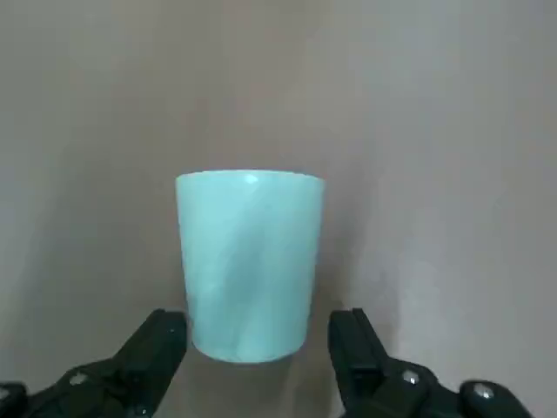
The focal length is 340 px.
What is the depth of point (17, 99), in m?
0.249
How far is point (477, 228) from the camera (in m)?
0.196
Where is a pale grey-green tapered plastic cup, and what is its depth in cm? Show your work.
Position in the image: (250, 222)
Endpoints: (250, 170), (250, 362)
Size in the image = 362 - 170 = 192 px
Actual size ≈ 8.1 cm
Distance from the camera = focal length · actual size / size in the image = 340 · 8.1 / 192 = 14.3 cm
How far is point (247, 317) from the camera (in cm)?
14.0
